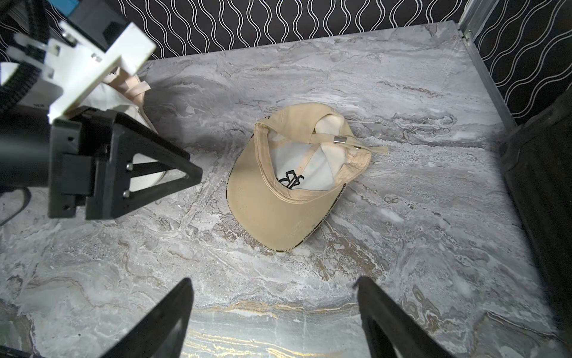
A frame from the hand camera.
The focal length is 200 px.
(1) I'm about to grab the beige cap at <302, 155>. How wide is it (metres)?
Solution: 0.183
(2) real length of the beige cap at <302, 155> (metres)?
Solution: 0.261
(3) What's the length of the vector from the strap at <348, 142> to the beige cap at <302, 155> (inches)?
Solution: 3.5
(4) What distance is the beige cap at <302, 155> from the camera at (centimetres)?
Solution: 39.2
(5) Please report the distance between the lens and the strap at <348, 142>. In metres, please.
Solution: 0.345
